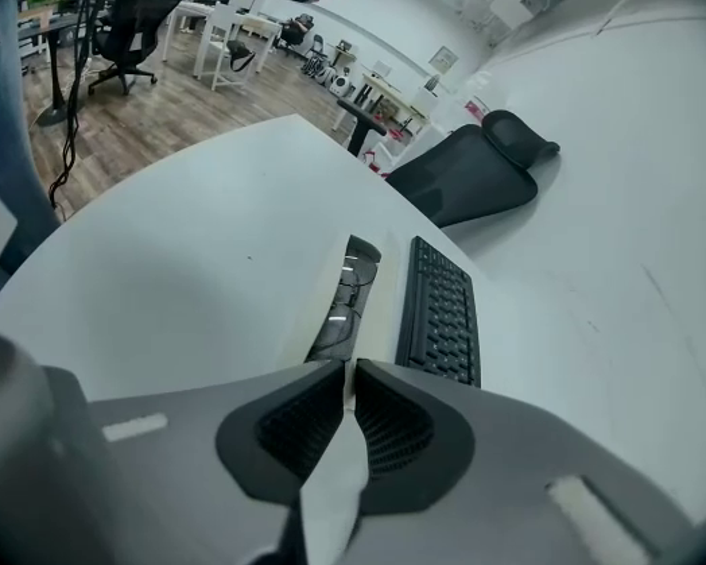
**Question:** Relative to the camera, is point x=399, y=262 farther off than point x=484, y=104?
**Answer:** no

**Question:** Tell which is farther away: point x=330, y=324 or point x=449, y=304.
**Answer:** point x=449, y=304

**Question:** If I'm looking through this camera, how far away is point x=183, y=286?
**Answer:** about 11.9 centimeters

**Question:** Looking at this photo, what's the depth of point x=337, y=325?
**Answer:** about 17.1 centimeters

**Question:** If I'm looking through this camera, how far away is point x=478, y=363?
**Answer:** about 23.9 centimeters

